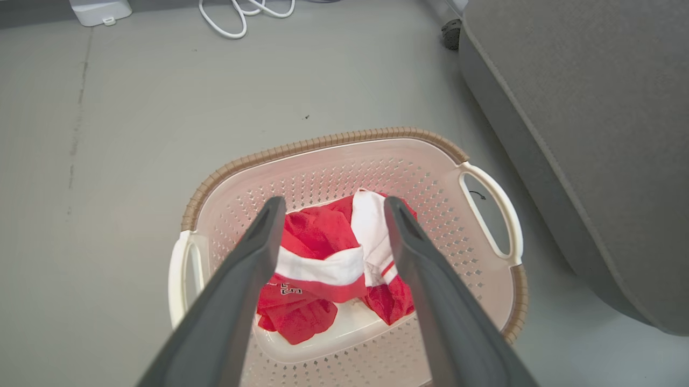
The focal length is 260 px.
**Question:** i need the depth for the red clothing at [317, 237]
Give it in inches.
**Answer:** roughly 8.9 inches

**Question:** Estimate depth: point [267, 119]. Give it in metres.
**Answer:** roughly 0.450 metres

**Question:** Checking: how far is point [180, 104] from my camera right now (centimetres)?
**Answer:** roughly 43.4 centimetres

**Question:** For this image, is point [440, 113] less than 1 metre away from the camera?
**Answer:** yep

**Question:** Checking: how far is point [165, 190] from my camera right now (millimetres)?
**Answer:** roughly 376 millimetres

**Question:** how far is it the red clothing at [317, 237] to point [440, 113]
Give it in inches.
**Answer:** roughly 16.2 inches

